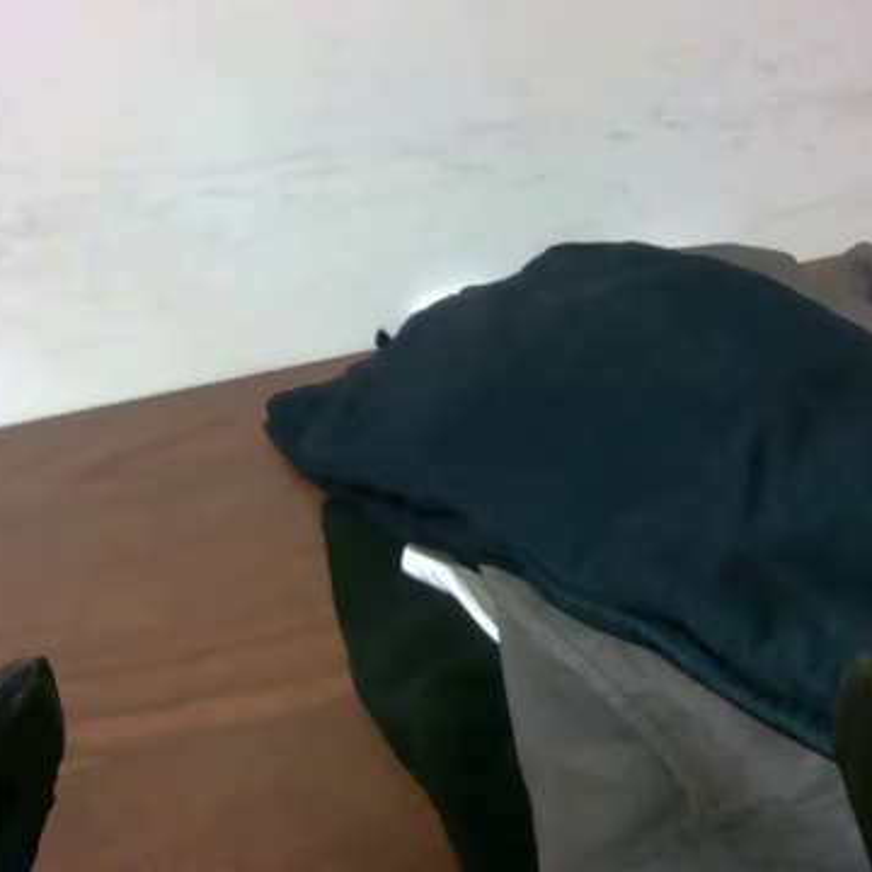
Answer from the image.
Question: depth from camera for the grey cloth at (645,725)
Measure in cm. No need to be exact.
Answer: about 24 centimetres

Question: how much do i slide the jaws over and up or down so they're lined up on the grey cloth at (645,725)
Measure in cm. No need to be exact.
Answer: right by 6 centimetres; down by 11 centimetres

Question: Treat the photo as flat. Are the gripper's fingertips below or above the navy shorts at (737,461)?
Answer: below

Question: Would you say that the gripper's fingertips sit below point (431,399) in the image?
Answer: yes

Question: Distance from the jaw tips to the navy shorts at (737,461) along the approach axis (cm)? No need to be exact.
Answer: about 21 centimetres

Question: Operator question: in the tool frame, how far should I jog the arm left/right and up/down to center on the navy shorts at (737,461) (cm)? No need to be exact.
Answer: right by 12 centimetres; down by 7 centimetres

